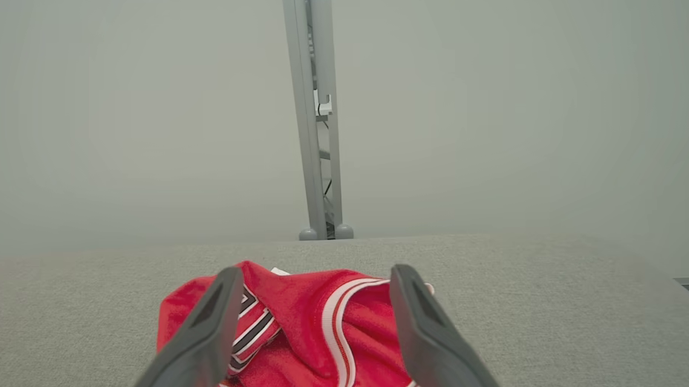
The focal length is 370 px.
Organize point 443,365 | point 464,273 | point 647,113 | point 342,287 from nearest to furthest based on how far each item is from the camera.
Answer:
point 443,365 < point 342,287 < point 464,273 < point 647,113

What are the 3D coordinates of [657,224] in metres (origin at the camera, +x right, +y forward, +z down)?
(0.627, 0.775, 0.063)

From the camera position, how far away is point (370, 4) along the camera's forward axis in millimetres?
616

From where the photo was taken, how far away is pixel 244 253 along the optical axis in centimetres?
45.5

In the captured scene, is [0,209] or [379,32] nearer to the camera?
[379,32]

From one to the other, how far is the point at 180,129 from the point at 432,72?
0.467 m

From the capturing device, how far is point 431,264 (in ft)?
1.353

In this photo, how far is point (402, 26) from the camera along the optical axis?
62.9 centimetres

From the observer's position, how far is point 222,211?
2.446ft

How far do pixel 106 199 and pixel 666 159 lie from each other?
1090mm

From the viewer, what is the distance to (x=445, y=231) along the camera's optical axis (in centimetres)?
78.4

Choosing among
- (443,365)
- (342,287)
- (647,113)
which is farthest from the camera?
(647,113)

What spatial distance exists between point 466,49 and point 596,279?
16.55 inches

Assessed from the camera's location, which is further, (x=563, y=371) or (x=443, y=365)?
(x=563, y=371)

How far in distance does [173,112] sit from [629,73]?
79.7cm

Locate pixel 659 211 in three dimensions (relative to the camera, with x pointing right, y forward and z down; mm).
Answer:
(620, 763, 37)

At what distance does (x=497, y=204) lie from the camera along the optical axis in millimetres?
759

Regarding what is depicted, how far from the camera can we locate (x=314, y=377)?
0.228 m

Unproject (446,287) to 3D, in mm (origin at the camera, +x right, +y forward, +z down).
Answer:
(100, 369, 94)

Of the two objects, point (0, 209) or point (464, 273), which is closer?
point (464, 273)

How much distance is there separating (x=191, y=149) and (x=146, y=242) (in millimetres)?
246

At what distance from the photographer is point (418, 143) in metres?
0.709

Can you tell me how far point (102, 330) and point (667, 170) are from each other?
0.942m
